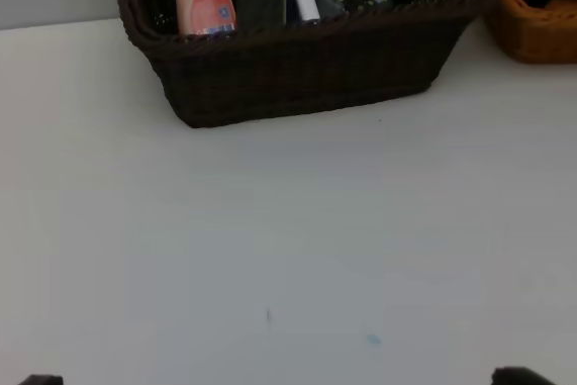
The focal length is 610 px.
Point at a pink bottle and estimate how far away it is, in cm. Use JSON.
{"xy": [203, 15], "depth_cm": 48.0}
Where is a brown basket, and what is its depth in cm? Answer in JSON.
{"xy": [358, 59], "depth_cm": 46.6}
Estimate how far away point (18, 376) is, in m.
0.372
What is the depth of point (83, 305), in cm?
40.1
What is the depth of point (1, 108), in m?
0.512
